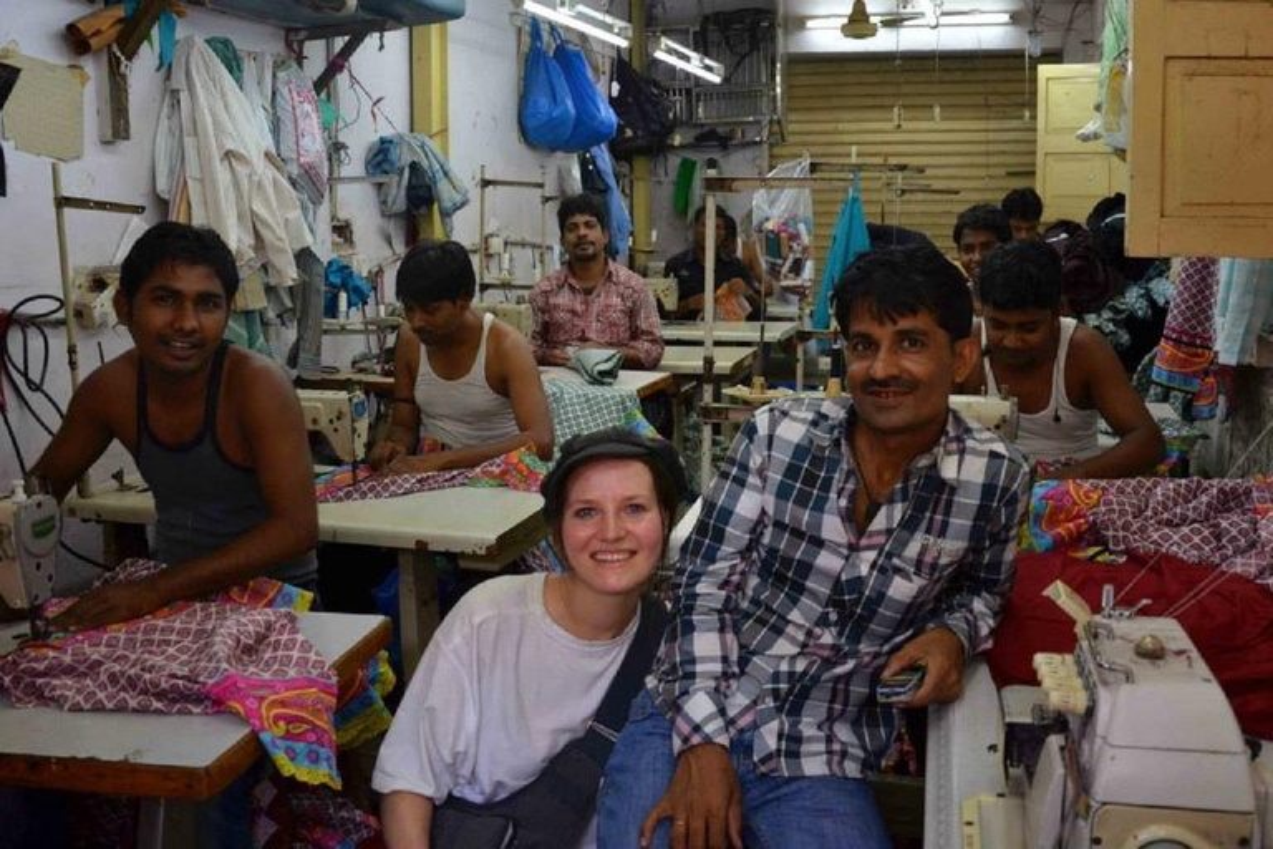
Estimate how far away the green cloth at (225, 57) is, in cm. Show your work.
Edges: (205, 38), (241, 86)
Real span ~ 21.6 cm
Span in pixels = sqrt((241 - 205)**2 + (86 - 38)**2) = 60 px
Focal length ~ 1230 px
Depth = focal length * real span / span in pixels = 1230 * 21.6 / 60 = 442.8 cm
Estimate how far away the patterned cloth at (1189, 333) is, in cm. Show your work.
Edges: (1210, 257), (1177, 390)
Real span ~ 36.4 cm
Span in pixels = sqrt((1210 - 1177)**2 + (390 - 257)**2) = 137 px
Depth = focal length * real span / span in pixels = 1230 * 36.4 / 137 = 326.8 cm
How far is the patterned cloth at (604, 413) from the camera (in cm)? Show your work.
Edges: (553, 426), (653, 426)
Real span ~ 33.3 cm
Span in pixels = 653 - 553 = 100 px
Depth = focal length * real span / span in pixels = 1230 * 33.3 / 100 = 409.6 cm
